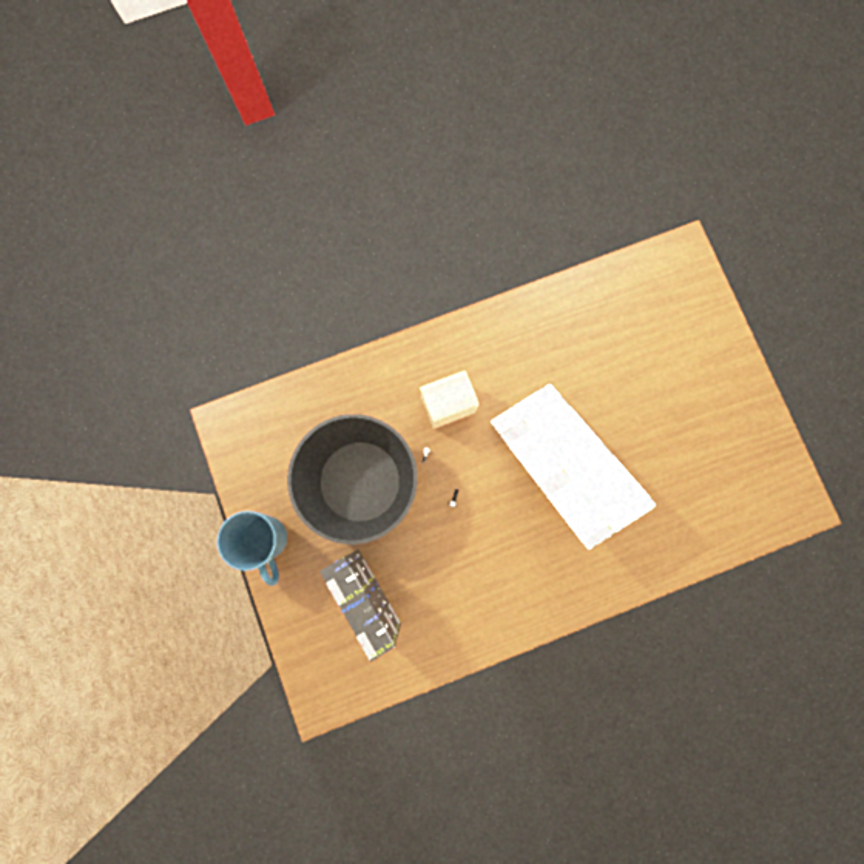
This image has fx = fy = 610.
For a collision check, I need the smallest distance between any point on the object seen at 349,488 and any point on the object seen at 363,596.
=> 1 centimeter.
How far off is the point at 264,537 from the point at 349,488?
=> 14 centimeters.
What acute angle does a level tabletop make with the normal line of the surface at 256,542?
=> 90 deg.
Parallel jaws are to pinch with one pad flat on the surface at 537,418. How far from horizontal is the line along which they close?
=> 65 deg.
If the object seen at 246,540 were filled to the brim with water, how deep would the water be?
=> 9 centimeters.
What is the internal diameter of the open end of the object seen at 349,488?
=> 17 centimeters.
